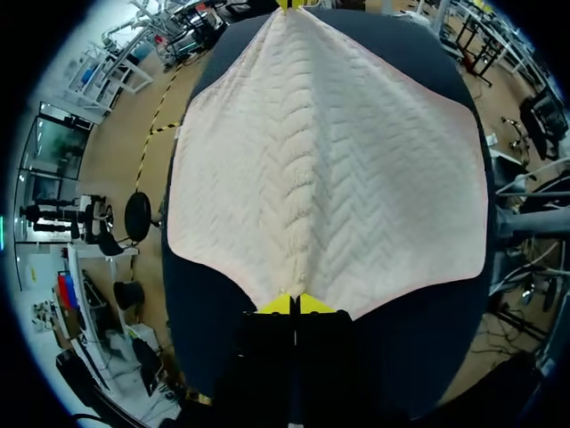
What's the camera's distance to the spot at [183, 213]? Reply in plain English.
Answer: Around 305 mm.
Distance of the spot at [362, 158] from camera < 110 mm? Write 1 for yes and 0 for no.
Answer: 0
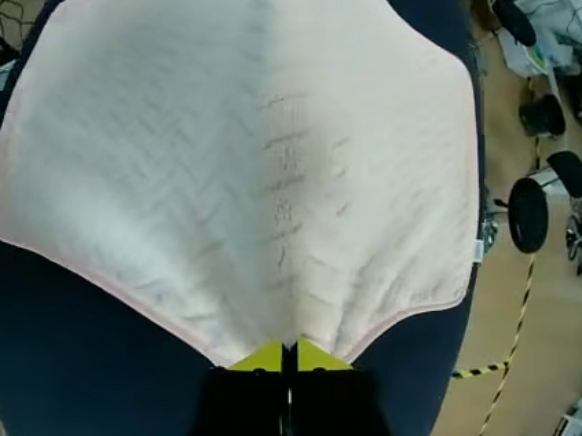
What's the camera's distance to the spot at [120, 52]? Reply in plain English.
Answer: Around 213 mm.
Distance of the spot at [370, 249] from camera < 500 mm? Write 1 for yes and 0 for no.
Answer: 1
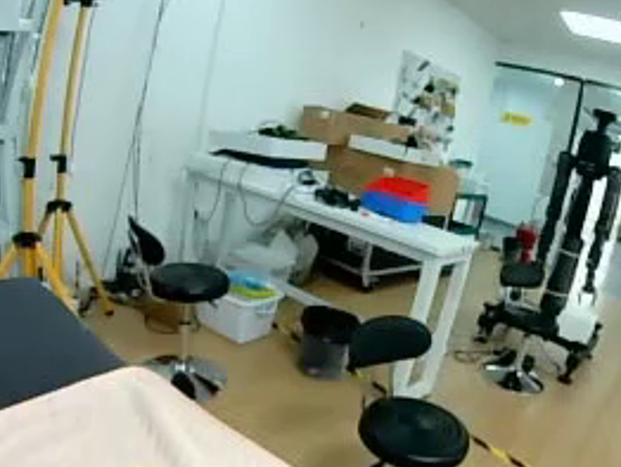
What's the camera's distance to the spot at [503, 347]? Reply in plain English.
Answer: Around 2639 mm.
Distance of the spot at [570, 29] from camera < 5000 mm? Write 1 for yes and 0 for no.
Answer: 1
